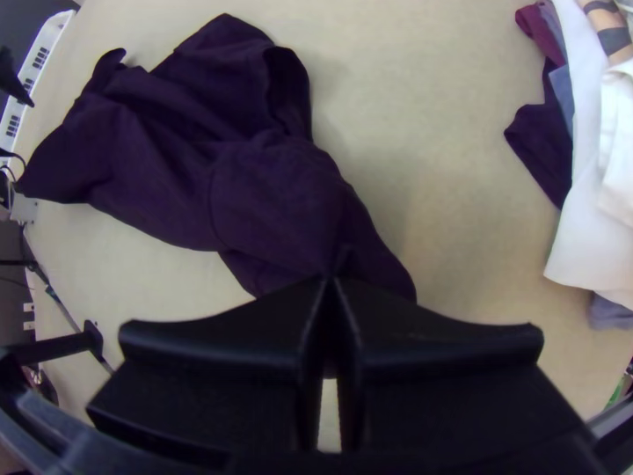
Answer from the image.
Pick the nearer of the spot at pixel column 584, row 138 and the spot at pixel column 501, row 25.
spot at pixel column 584, row 138
Pick the nearer of the spot at pixel column 135, row 140 and the spot at pixel column 499, row 178.
spot at pixel column 499, row 178
Pick the nearer of the spot at pixel column 501, row 109 and the spot at pixel column 562, row 134.
spot at pixel column 562, row 134
Quick one: depth of the spot at pixel column 469, row 216 (inches)? A rough figure will do. Number only.
9
So how far is the spot at pixel column 135, row 140 from the spot at pixel column 501, row 25 (inches)? A rough figure will do. Number only.
15
What is the true 3D distance from the spot at pixel column 501, row 109 to the spot at pixel column 584, row 138 (inches)? A rough figure will do. Number only.
4
What's the 3D distance the spot at pixel column 469, row 216 to the spot at pixel column 562, row 134 (inches)? A rough figure will do. Number only.
4
